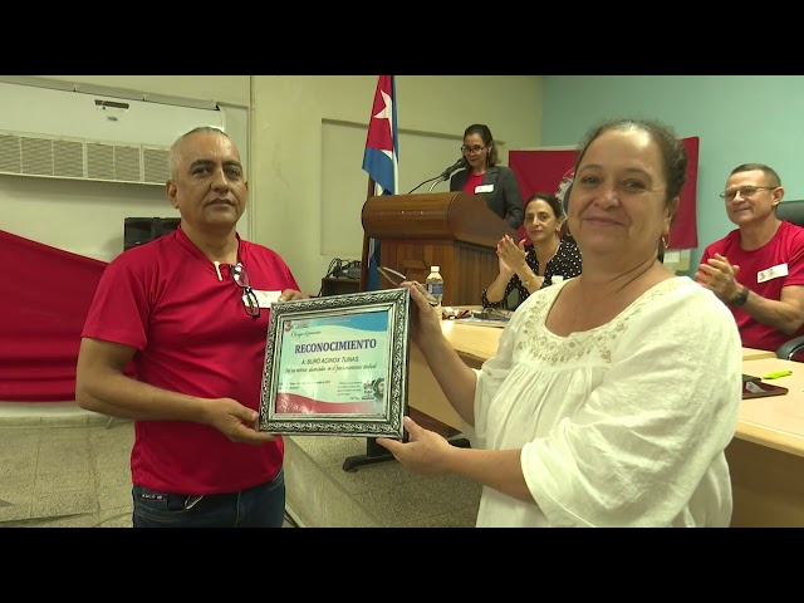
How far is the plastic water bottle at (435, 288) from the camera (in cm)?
211.1
